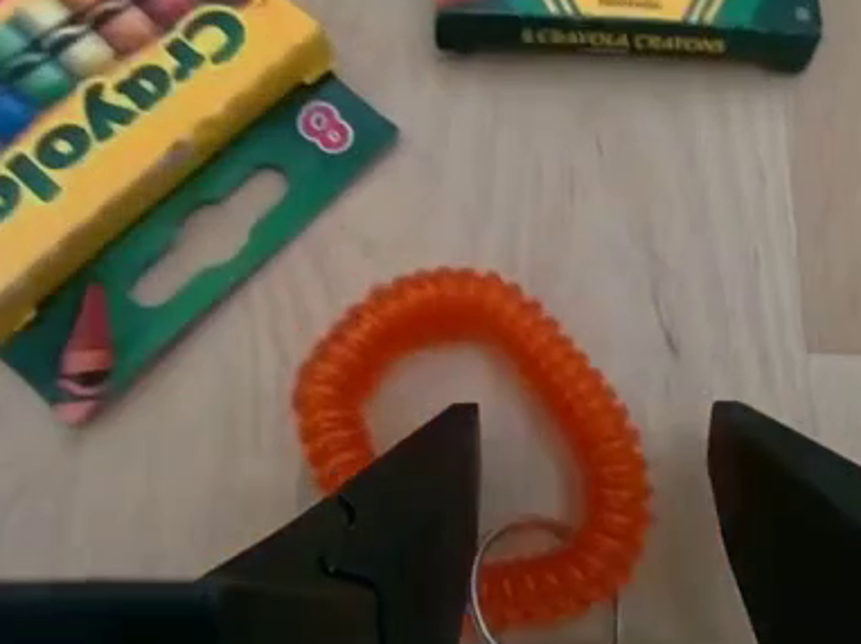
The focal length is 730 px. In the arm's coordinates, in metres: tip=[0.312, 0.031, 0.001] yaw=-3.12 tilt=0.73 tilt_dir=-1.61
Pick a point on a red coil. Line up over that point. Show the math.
Red coil: pixel (445, 305)
Spot straight below the gripper: (592, 431)
Gap right in the picture ≈ -0.023 m
Gap up in the picture ≈ 0.019 m
Picture right, in the arm's axes = (cos(yaw), sin(yaw)) = (cos(-3.12), sin(-3.12)) = (-1.000, -0.022)
Picture up, in the arm's axes = (-sin(yaw), cos(yaw)) = (0.022, -1.000)
Move = gap right * picture right + gap up * picture up = -0.023 * (-1.000, -0.022) + 0.019 * (0.022, -1.000) = (0.023, -0.018) m
New position = tip + move = (0.312, 0.031) + (0.023, -0.018) = (0.335, 0.013) m
Distance to move = sqrt(0.023^2 + (-0.018)^2) = 0.029 m
Already lined up (within 0.02 m)? 0.029 >= 0.02, so no
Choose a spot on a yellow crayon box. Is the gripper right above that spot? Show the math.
Yellow crayon box: pixel (46, 43)
Spot straight below the gripper: (592, 431)
Gap right in the picture ≈ -0.088 m
Gap up in the picture ≈ 0.059 m
Picture right, in the arm's axes = (cos(yaw), sin(yaw)) = (cos(-3.12), sin(-3.12)) = (-1.000, -0.022)
Picture up, in the arm's axes = (-sin(yaw), cos(yaw)) = (0.022, -1.000)
Move = gap right * picture right + gap up * picture up = -0.088 * (-1.000, -0.022) + 0.059 * (0.022, -1.000) = (0.089, -0.057) m
New position = tip + move = (0.312, 0.031) + (0.089, -0.057) = (0.401, -0.026) m
Distance to move = sqrt(0.089^2 + (-0.057)^2) = 0.106 m
Lined up (within 0.02 m)? 0.106 >= 0.02, so no
